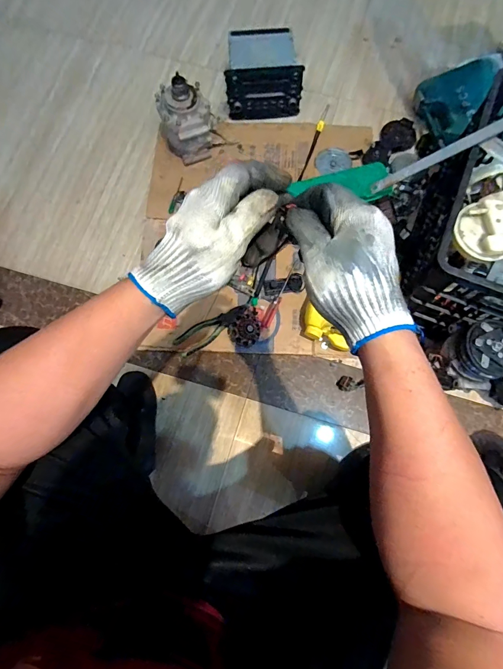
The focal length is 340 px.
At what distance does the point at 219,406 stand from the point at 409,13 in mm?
1422

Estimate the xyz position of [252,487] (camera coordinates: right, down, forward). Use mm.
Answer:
(4, 358, 748)

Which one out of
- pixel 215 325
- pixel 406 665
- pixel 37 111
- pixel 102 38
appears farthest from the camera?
pixel 102 38

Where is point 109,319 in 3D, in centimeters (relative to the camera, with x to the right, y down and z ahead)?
(-11.6, -1.0, 28.0)

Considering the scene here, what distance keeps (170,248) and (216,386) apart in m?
0.578

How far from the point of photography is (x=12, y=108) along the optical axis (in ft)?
3.674

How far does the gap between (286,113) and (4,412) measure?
111.4 cm

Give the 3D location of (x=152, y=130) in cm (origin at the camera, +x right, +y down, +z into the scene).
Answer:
(-29.2, -59.7, 107.0)

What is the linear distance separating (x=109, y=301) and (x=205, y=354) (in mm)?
559

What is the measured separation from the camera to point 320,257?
10.31 inches

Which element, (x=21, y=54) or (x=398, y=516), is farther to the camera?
(x=21, y=54)

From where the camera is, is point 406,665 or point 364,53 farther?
point 364,53

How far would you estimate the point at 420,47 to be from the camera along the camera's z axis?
3.798 feet

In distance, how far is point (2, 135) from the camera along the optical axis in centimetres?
107.3

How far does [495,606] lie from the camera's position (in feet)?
0.667

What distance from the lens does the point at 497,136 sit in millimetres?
636

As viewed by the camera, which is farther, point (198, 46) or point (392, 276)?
point (198, 46)

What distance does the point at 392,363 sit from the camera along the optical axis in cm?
24.0

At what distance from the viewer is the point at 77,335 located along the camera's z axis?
0.276 meters

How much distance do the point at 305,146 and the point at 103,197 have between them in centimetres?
60.0

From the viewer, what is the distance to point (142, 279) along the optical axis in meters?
0.281

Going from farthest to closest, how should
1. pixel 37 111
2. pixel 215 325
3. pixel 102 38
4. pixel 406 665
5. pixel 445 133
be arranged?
pixel 102 38
pixel 37 111
pixel 445 133
pixel 215 325
pixel 406 665

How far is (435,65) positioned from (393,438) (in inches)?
53.28
